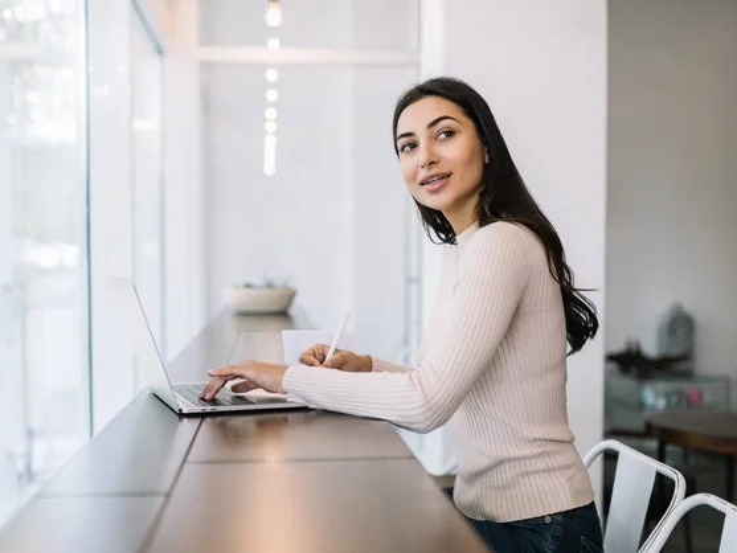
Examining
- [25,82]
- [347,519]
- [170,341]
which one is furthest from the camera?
[170,341]

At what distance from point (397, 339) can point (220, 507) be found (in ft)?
13.0

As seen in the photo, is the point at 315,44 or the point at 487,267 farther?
the point at 315,44

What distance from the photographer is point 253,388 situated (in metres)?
1.55

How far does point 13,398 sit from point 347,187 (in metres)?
3.06

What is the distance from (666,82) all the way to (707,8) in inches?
22.9

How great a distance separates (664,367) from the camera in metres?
5.54

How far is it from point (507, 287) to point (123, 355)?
214 centimetres

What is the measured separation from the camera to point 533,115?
360 cm

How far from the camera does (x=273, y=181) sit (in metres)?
4.88

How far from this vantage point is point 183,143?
15.7 feet

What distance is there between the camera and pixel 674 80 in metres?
5.85

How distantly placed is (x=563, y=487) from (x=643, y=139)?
491cm

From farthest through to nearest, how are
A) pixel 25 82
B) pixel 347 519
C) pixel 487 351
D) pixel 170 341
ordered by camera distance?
1. pixel 170 341
2. pixel 25 82
3. pixel 487 351
4. pixel 347 519

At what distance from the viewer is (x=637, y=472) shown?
1.43m

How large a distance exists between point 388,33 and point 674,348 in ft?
9.18

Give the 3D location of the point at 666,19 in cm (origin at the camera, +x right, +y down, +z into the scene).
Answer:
(199, -172, 582)

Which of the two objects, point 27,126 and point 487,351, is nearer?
point 487,351

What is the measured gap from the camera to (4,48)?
1.97m

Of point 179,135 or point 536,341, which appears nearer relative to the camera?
point 536,341

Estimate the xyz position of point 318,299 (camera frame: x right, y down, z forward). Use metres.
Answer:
(-0.28, 0.13, 4.90)

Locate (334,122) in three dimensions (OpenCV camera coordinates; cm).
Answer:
(-19, -87, 491)

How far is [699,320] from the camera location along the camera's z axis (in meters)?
5.86
